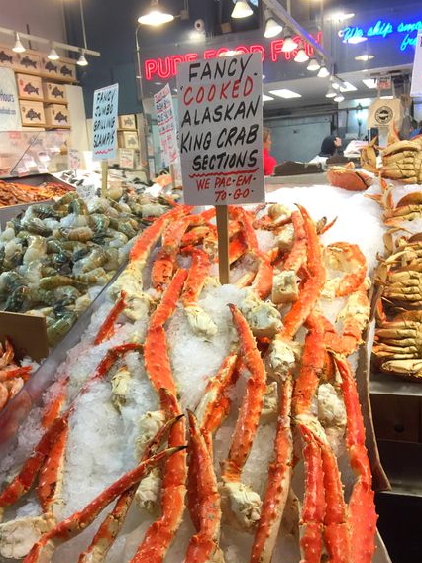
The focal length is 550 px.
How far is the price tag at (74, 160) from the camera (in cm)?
678.5
